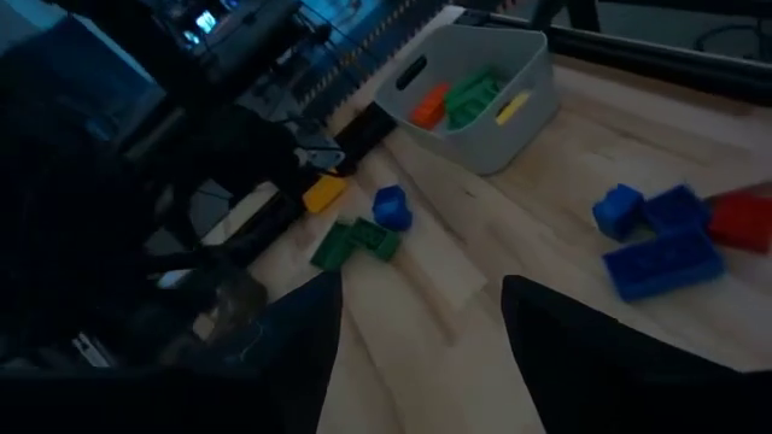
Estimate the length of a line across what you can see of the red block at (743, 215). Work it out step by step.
Real span ≈ 3.7 cm
Opposite edges: (737, 248), (748, 195)
Apparent span = √((748 - 737)² + (248 - 195)²) = 54 px
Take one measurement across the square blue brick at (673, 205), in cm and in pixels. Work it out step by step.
Real span ≈ 3.0 cm
Opposite edges: (667, 192), (685, 228)
Apparent span = √((685 - 667)² + (228 - 192)²) = 40 px
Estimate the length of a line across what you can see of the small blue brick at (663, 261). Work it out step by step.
Real span ≈ 3.6 cm
Opposite edges: (657, 237), (671, 288)
Apparent span = √((671 - 657)² + (288 - 237)²) = 53 px
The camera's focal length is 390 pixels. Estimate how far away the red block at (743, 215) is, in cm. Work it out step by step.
Distance = focal length × real span / apparent span = 390 × 3.7 / 54 = 26.7 cm
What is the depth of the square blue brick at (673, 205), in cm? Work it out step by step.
Distance = focal length × real span / apparent span = 390 × 3.0 / 40 = 29.2 cm
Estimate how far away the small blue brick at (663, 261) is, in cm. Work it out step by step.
Distance = focal length × real span / apparent span = 390 × 3.6 / 53 = 26.5 cm
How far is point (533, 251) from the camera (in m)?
0.351
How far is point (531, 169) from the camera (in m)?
0.404
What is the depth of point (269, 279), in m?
0.558
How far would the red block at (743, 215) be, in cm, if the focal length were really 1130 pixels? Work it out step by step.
Distance = focal length × real span / apparent span = 1130 × 3.7 / 54 = 77.4 cm
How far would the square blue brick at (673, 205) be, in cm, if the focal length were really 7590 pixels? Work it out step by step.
Distance = focal length × real span / apparent span = 7590 × 3.0 / 40 = 569.2 cm
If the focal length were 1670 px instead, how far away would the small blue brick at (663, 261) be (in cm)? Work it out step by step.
Distance = focal length × real span / apparent span = 1670 × 3.6 / 53 = 113.4 cm
